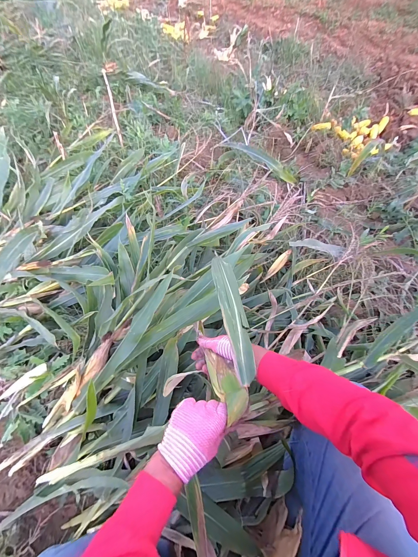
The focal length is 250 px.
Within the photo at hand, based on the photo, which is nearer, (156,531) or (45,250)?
(156,531)

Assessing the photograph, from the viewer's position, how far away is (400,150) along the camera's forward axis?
1628mm

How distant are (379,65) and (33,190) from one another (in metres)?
2.684

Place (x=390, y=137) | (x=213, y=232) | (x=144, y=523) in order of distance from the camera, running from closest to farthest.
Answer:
(x=144, y=523) < (x=213, y=232) < (x=390, y=137)

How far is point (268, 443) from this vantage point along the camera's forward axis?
0.688m

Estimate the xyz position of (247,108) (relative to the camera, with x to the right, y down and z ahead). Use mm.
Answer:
(265, -1164, 1682)

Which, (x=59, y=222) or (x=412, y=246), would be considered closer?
(x=412, y=246)

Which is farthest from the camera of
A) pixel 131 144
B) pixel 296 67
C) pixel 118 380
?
pixel 296 67

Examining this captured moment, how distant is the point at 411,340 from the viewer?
2.505 feet

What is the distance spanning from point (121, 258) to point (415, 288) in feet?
3.822

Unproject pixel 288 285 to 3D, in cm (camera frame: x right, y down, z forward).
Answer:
(30.1, 2.7, 93.0)

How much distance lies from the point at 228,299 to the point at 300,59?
8.628 ft

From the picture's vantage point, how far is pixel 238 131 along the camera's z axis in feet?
5.182

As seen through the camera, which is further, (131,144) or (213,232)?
(131,144)

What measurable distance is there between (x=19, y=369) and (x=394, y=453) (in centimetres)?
101.3

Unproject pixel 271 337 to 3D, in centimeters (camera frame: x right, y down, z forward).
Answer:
(20.7, 19.3, 80.7)

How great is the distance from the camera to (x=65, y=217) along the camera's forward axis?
1.286m

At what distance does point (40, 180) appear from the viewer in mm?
1300

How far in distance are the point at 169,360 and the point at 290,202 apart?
931 millimetres

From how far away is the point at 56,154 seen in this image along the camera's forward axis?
54.98 inches

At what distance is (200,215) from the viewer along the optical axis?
109.8 cm

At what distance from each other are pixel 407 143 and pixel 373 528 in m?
2.110

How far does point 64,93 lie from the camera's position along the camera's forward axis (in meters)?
1.651
